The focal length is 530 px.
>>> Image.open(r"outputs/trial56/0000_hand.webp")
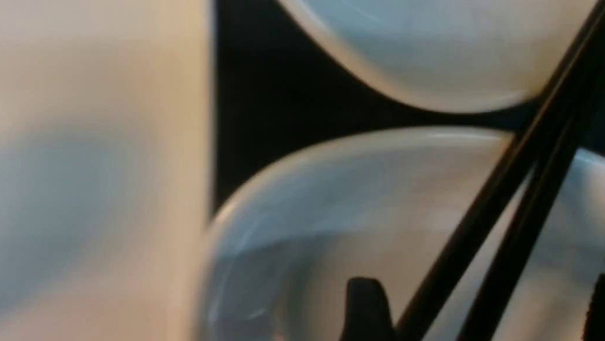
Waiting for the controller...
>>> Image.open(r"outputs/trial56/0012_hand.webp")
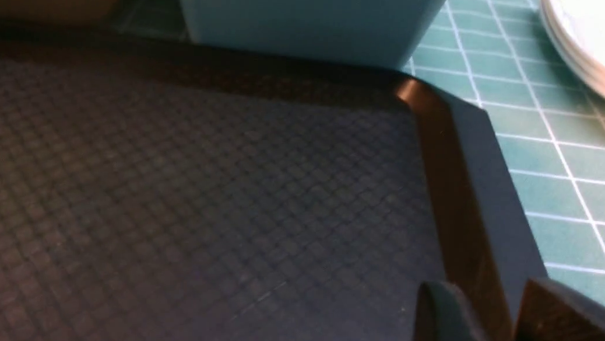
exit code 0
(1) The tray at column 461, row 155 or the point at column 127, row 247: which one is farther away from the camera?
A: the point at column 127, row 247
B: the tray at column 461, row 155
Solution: B
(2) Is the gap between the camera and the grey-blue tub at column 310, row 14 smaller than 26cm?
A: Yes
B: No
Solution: B
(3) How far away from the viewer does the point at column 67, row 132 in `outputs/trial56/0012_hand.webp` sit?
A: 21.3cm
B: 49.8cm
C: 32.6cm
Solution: C
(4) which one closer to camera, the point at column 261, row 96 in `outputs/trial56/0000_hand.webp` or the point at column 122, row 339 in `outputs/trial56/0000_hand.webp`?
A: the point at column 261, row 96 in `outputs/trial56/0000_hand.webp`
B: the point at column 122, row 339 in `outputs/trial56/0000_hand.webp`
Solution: A
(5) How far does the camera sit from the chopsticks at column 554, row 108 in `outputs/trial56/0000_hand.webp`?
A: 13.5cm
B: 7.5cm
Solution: A
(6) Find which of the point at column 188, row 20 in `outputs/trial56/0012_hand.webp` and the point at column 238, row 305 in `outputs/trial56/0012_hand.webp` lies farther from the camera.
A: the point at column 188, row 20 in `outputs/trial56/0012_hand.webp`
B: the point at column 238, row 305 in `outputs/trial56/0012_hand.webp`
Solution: A
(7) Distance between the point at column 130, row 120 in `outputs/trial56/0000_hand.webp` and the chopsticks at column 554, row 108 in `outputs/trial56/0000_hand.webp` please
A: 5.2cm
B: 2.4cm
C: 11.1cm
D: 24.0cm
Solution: C
